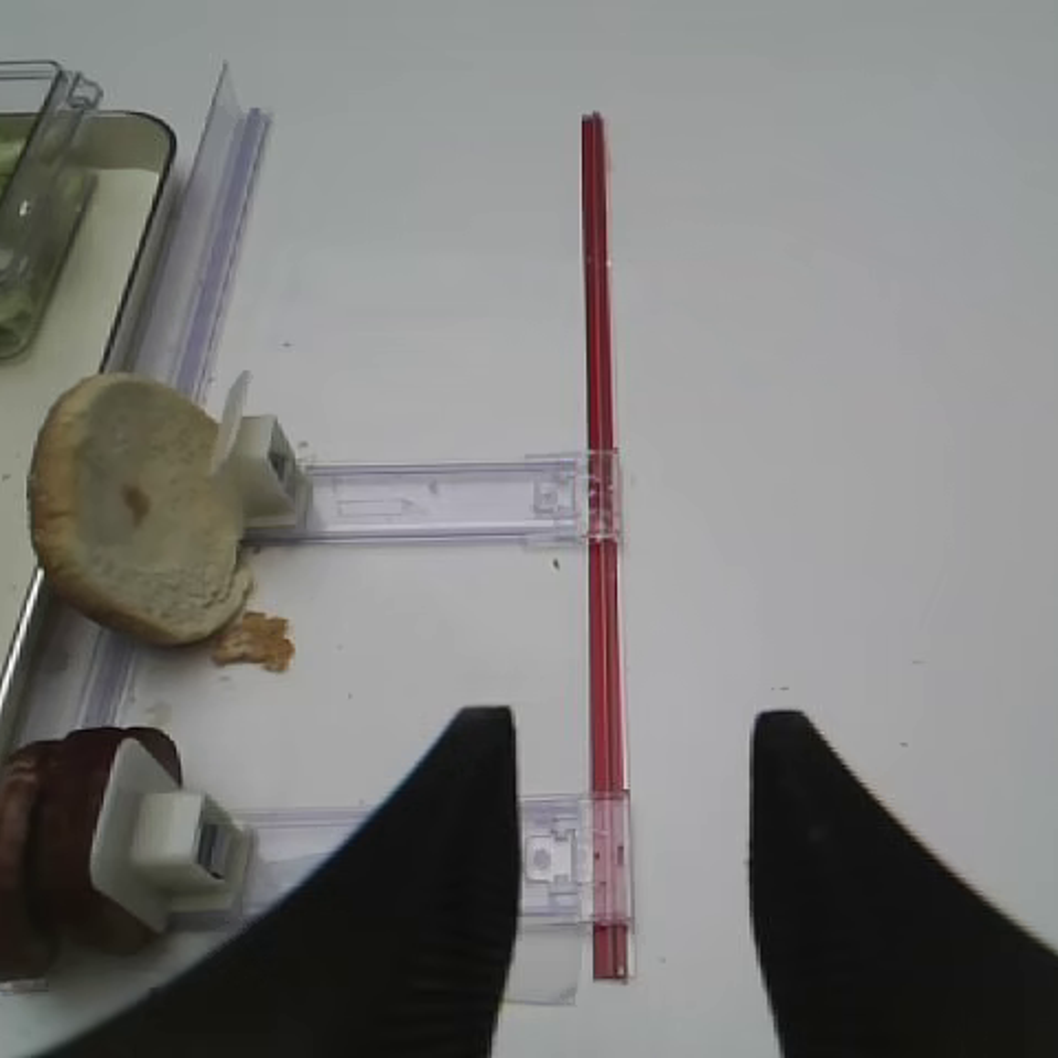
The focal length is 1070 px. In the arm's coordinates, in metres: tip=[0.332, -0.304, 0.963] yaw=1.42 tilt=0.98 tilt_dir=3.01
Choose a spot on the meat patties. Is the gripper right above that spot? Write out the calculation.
Meat patties: pixel (60, 849)
Spot straight below the gripper: below the picture
Gap right in the picture ~ -0.147 m
Gap up in the picture ~ 0.040 m
Picture right, in the arm's axes = (cos(yaw), sin(yaw)) = (cos(1.42), sin(1.42)) = (0.150, 0.989)
Picture up, in the arm's axes = (-sin(yaw), cos(yaw)) = (-0.989, 0.150)
Move = gap right * picture right + gap up * picture up = -0.147 * (0.150, 0.989) + 0.040 * (-0.989, 0.150) = (-0.062, -0.139) m
New position = tip + move = (0.332, -0.304) + (-0.062, -0.139) = (0.270, -0.443) m
Distance to move = sqrt((-0.062)**2 + (-0.139)**2) = 0.152 m
Lined up (within 0.02 m)? 0.152 >= 0.02, so no
